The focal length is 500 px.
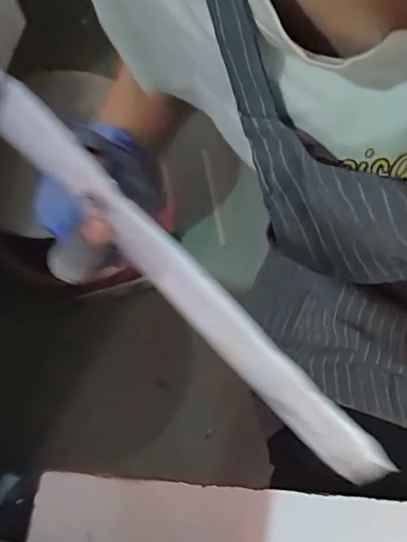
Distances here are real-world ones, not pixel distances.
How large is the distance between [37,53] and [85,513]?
42.48 inches

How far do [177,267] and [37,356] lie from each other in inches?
39.67

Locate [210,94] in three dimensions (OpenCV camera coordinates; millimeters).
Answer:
(5, -111, 331)

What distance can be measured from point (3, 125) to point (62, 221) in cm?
5.7

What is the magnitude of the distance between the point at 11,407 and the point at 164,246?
3.214 feet

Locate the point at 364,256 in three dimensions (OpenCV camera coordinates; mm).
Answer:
(119, -10, 366)

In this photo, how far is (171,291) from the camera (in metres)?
0.267

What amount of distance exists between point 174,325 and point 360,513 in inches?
19.47

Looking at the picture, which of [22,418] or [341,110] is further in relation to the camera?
[22,418]

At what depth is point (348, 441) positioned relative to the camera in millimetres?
253

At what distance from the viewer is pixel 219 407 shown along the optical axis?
34.36 inches

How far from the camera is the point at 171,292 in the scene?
10.53 inches

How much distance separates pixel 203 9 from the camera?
0.252 m

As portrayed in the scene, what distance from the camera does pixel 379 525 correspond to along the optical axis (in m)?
0.430

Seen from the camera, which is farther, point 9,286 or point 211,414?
point 9,286

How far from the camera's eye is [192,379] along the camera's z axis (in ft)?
2.833

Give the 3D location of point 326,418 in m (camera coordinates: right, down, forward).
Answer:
(0.064, 0.077, 0.253)

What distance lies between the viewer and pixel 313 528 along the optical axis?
0.435 m

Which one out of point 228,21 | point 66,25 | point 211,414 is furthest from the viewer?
point 66,25

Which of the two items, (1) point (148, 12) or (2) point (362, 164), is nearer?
(2) point (362, 164)

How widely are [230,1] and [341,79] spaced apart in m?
0.061

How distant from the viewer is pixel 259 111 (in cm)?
26.3

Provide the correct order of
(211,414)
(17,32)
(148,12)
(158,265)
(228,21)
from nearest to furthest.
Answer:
(228,21), (158,265), (148,12), (211,414), (17,32)
